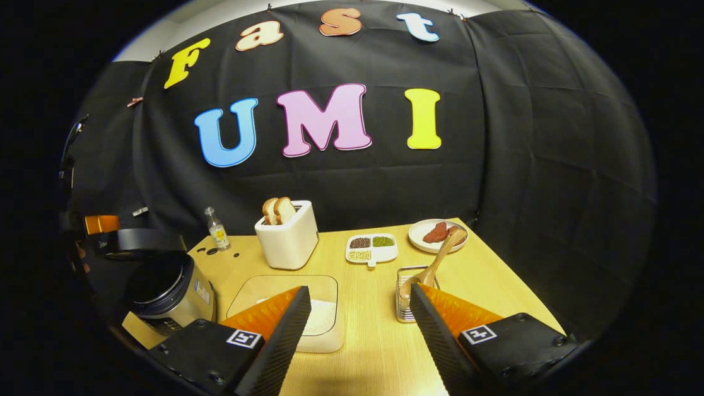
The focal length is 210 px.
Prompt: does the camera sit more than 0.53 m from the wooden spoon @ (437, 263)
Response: no

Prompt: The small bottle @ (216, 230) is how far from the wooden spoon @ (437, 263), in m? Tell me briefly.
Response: It's about 0.771 m.

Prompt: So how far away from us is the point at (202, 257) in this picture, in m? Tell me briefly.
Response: Maybe 0.642 m.

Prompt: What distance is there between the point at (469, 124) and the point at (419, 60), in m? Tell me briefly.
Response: Around 0.436 m.

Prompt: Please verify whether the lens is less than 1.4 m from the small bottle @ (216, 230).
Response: yes

